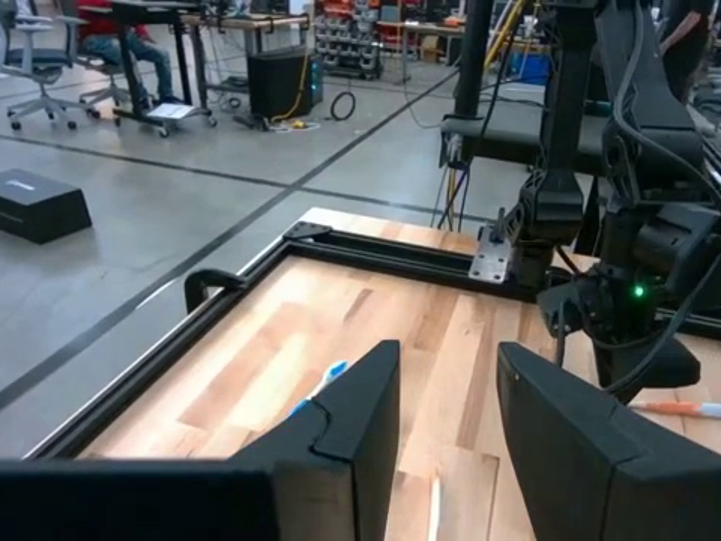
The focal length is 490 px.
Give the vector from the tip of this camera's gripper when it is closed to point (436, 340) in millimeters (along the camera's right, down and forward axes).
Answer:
(73, 65, 482)

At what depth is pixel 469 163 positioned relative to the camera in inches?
39.13

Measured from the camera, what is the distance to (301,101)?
4.432 m

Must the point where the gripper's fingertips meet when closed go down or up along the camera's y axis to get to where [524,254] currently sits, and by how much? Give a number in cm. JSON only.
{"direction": "up", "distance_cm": 4.1}

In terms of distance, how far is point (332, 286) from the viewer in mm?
690

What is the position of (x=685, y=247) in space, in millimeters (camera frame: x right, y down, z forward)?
(244, -18, 342)

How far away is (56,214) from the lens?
2.499 m

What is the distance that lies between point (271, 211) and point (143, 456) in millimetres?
2503

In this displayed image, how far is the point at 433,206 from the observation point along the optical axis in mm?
2983

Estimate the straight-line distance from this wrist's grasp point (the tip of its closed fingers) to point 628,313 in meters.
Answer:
0.375

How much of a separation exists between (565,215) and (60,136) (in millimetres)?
4248

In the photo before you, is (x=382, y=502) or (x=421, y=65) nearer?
(x=382, y=502)

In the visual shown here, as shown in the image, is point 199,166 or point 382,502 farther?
point 199,166

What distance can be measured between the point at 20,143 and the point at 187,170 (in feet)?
4.476

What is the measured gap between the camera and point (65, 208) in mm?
2527

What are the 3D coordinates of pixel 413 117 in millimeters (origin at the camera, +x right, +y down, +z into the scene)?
(528, -1486, 4726)

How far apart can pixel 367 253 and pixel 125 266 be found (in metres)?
1.908

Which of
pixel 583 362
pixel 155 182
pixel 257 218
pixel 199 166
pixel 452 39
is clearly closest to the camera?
pixel 583 362

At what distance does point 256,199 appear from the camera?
3015 millimetres

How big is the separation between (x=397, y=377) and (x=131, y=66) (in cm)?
438.6

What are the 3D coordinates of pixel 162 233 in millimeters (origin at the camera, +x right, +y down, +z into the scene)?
(-1008, -189, 2603)

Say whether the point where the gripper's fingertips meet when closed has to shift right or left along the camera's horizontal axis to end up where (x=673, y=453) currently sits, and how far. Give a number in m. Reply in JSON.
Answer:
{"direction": "right", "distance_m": 0.018}

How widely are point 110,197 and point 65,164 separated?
696mm

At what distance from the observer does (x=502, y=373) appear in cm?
9.9

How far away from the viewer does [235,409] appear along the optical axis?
49.3 cm

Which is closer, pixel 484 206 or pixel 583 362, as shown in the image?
pixel 583 362

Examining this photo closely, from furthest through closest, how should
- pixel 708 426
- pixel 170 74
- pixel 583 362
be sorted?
pixel 170 74 > pixel 583 362 > pixel 708 426
